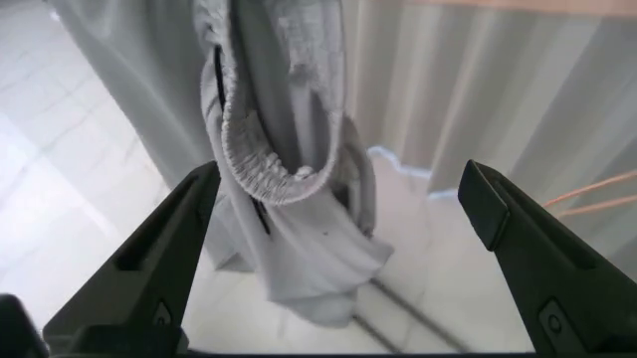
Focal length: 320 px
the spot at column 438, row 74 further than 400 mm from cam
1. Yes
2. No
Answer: 1.
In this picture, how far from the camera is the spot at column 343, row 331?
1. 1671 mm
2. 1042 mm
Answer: 2.
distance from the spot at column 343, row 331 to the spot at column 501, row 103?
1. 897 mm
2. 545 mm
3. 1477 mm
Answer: 1.
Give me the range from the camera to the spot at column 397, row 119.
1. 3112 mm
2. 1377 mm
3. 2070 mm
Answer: 2.
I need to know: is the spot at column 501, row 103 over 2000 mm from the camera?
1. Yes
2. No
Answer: 2.
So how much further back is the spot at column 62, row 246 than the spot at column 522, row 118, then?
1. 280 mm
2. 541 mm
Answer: 1.
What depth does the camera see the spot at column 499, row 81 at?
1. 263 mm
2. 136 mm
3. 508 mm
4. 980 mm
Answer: 4.
